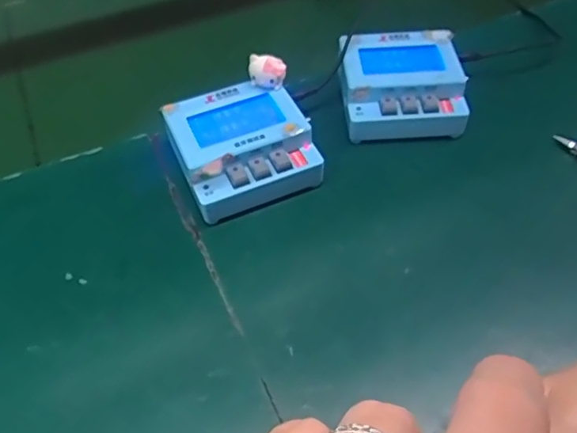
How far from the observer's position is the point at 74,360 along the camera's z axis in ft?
1.19

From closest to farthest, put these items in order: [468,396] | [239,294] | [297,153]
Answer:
[468,396], [239,294], [297,153]

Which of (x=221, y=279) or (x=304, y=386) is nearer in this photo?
(x=304, y=386)

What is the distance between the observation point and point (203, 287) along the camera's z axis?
0.39 metres

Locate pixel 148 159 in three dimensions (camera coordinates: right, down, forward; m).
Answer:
(-0.121, -0.049, 0.472)

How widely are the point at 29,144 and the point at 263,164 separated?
9.17 inches

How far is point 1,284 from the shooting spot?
398mm

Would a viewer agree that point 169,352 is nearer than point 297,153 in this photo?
Yes

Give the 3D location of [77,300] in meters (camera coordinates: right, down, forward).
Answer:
(-0.148, 0.058, 0.390)

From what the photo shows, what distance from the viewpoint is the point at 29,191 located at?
448 millimetres

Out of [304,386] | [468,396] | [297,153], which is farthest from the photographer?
[297,153]

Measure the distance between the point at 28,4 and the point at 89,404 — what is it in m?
0.53

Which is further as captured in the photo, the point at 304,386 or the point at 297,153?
the point at 297,153

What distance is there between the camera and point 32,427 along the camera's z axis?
33.5cm

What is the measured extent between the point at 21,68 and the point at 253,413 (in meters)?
0.45

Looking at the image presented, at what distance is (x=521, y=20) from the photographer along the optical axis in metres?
0.60

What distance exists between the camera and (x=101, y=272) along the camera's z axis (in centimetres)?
40.4

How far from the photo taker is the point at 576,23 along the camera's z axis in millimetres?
632

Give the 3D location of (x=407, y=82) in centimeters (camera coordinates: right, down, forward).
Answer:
(9.9, -11.2, 45.0)

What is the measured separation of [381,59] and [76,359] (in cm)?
34.0

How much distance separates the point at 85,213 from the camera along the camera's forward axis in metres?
0.43

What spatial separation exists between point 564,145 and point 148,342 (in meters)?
0.37

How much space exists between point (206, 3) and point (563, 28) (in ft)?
1.41
